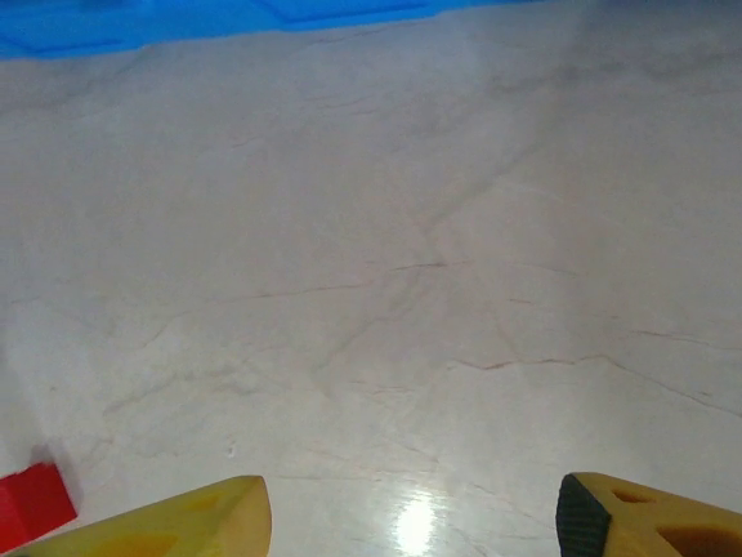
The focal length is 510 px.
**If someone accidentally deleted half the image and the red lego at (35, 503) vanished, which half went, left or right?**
left

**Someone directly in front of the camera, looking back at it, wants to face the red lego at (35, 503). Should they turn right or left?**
right

